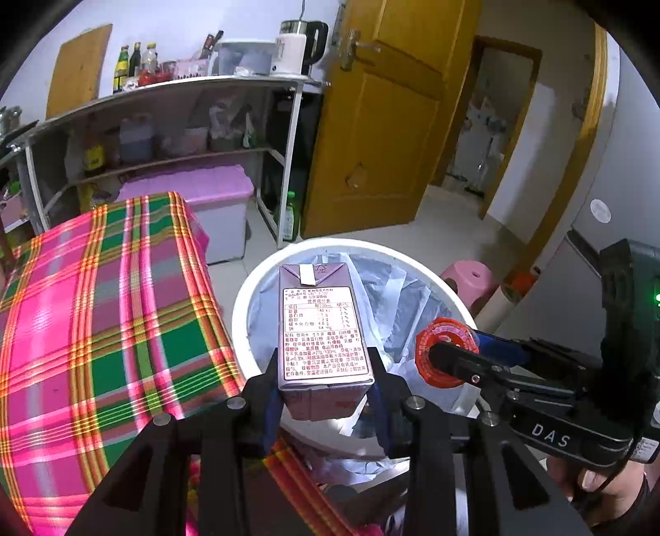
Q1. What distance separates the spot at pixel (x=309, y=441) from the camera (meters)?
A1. 0.141

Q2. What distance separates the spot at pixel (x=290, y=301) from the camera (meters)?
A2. 0.115

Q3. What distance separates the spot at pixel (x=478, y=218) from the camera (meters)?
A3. 2.101

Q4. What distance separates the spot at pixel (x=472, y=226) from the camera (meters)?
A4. 1.886

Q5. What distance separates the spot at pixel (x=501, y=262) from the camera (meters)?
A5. 1.537

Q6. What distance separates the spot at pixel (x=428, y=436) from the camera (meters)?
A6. 0.061

